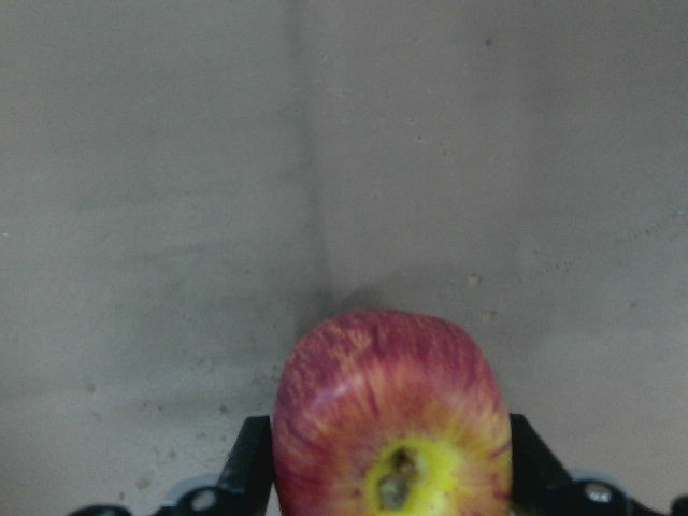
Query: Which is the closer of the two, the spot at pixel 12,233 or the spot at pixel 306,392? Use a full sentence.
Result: Of the two, the spot at pixel 12,233 and the spot at pixel 306,392, the one nearest the camera is the spot at pixel 306,392.
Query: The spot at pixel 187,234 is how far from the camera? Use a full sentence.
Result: Measured from the camera, the spot at pixel 187,234 is 16.7 cm away.
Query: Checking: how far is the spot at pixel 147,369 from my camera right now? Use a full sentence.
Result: In camera coordinates, the spot at pixel 147,369 has a depth of 17.4 cm.
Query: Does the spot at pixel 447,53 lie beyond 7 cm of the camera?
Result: yes
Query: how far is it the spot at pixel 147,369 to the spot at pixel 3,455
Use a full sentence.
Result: The distance separating the spot at pixel 147,369 and the spot at pixel 3,455 is roughly 6.3 cm.
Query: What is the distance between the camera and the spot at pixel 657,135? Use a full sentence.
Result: The estimated depth of the spot at pixel 657,135 from the camera is 16.4 cm.
